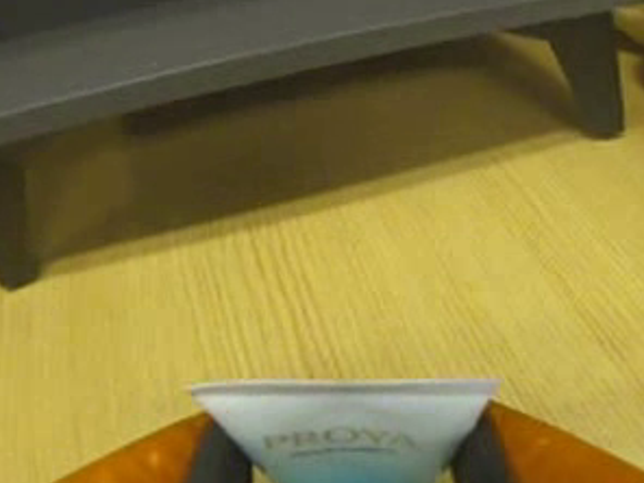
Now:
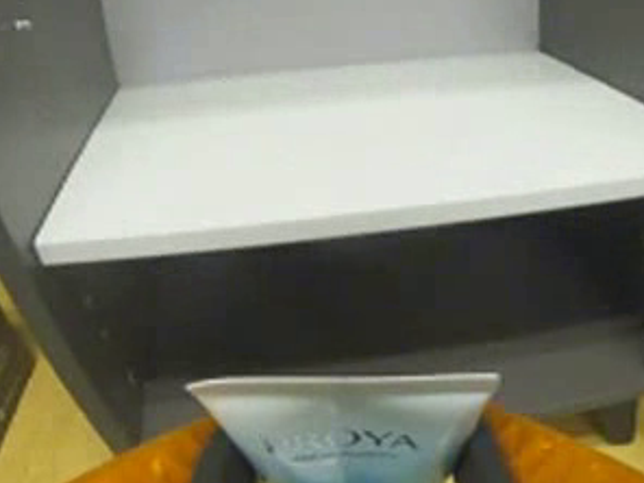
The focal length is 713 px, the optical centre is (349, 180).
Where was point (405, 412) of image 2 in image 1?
moved
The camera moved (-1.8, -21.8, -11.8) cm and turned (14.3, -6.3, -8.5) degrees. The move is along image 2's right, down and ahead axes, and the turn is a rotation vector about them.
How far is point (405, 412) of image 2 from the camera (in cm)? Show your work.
In image 1: it moved, so can't triangulate
Depth by eye: about 13.2 cm
